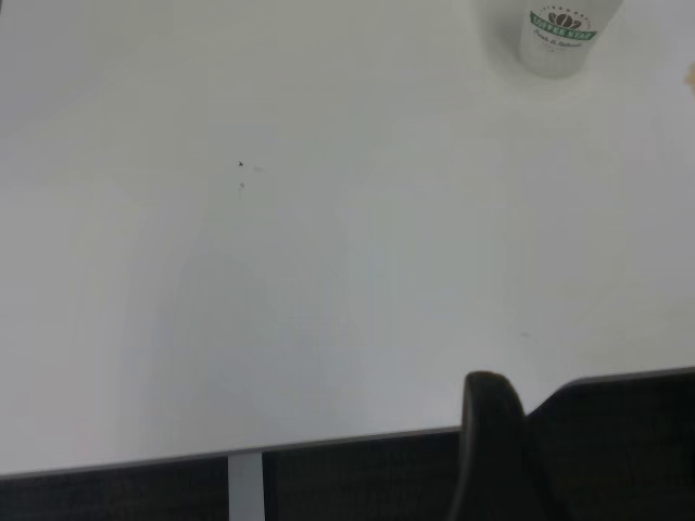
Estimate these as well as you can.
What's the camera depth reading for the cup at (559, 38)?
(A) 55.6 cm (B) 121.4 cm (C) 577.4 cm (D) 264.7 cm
A
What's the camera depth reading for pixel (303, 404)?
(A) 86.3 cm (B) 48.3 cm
B
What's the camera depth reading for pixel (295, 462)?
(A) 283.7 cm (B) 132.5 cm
B
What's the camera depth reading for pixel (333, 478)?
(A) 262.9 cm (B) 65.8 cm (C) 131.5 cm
C
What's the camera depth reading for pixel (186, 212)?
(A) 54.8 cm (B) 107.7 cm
A
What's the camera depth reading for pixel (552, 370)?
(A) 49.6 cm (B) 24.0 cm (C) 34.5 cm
A
